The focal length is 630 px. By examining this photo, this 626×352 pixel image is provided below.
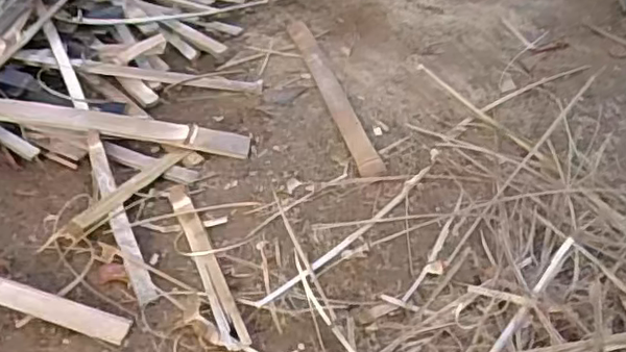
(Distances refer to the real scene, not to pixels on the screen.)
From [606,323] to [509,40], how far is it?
714 mm

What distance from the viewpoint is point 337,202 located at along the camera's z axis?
102.4 centimetres

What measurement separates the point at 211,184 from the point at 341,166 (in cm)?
22.6

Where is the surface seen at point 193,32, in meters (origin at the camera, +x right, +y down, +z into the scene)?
(-0.255, -0.306, 1.348)

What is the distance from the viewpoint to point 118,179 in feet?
3.62

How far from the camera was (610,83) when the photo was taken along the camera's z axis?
123.3cm

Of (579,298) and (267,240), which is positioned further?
(267,240)

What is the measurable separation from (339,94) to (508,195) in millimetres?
390

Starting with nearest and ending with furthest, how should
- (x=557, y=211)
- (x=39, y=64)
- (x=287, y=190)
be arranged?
(x=557, y=211), (x=287, y=190), (x=39, y=64)

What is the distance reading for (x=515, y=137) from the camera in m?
1.11

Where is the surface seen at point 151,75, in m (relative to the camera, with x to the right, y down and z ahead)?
(-0.329, -0.205, 1.286)

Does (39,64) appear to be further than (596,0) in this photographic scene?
No

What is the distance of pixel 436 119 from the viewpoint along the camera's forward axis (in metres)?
1.18

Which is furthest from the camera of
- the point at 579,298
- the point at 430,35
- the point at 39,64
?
the point at 430,35

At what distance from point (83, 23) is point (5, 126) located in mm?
341

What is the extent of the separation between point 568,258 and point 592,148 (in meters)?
0.26

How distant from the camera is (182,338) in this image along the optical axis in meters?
0.84

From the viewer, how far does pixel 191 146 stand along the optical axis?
44.00 inches

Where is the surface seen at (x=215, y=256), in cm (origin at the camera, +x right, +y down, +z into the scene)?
(-14.7, 12.2, 95.3)

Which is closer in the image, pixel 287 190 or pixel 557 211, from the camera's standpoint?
pixel 557 211

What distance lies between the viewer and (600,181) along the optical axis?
1.00 m

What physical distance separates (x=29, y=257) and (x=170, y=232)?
21.6 centimetres

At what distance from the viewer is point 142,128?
113.8cm
